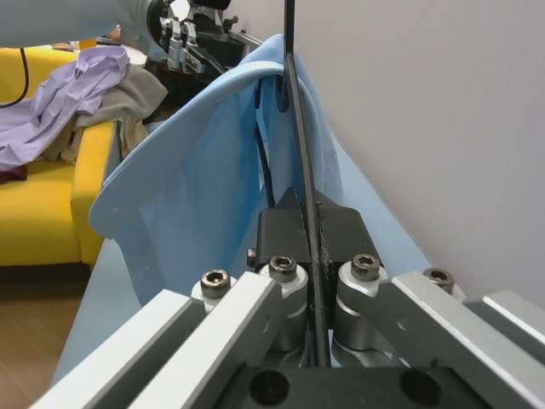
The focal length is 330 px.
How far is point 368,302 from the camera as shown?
11.0cm

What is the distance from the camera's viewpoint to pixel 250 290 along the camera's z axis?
9.7cm

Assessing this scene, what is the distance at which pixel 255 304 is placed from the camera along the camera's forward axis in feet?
0.301

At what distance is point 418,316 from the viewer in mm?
88

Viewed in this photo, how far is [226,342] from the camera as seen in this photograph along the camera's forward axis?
0.078 meters

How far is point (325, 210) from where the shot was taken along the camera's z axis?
0.509 ft

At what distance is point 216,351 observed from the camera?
0.076m

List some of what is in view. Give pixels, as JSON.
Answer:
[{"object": "purple garment", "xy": [60, 95]}, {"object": "yellow sofa", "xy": [51, 222]}, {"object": "grey garment", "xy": [140, 95]}]

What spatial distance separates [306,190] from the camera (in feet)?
0.514
